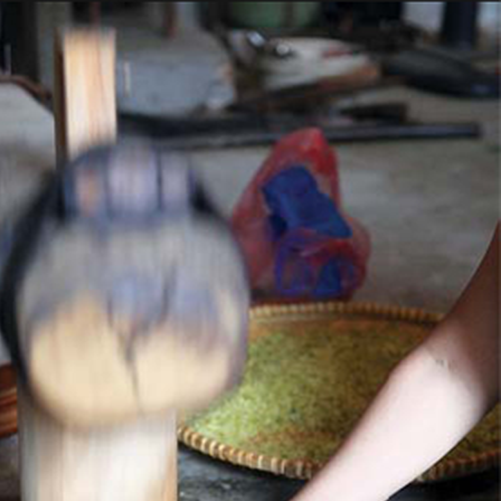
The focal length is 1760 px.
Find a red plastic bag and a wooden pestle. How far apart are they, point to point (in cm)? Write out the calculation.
Red plastic bag: pixel (301, 225), depth ≈ 308.0 cm
Wooden pestle: pixel (94, 349), depth ≈ 127.3 cm
Offset in the image plane ≈ 40.3 cm
Depth offset = 308.0 − 127.3 = 180.7 cm
Total distance = √(offset in the image plane² + depth offset²) = √(40.3² + 180.7²) = 185.1 cm
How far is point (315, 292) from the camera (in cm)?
311.8
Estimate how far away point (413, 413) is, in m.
1.875
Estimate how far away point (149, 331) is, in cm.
127.2
